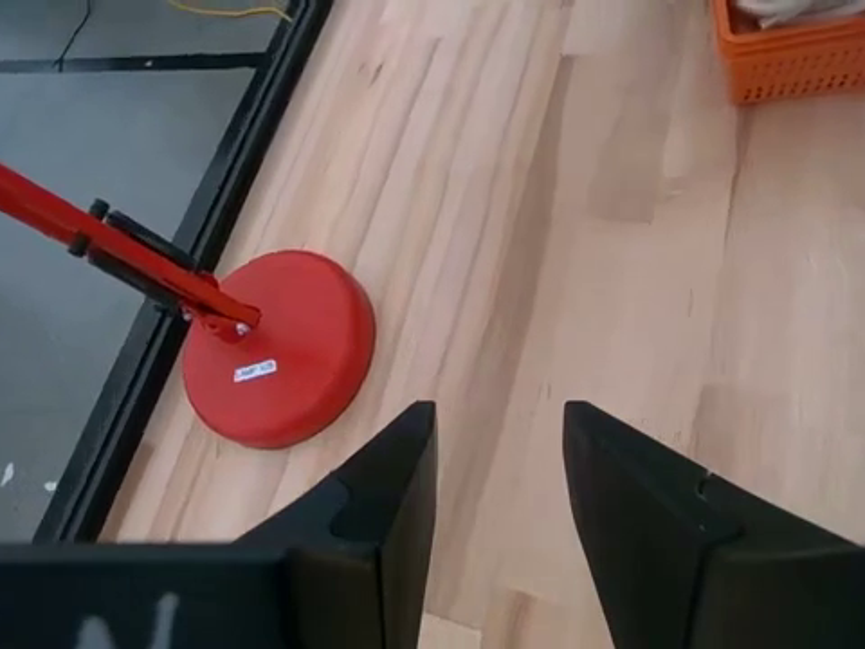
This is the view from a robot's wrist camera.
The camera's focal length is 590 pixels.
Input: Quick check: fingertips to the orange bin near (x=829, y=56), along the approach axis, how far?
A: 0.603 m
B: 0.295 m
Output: B
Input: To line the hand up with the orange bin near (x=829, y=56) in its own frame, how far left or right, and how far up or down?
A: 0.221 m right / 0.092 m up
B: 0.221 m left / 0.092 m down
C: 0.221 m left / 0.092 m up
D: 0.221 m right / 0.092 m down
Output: A
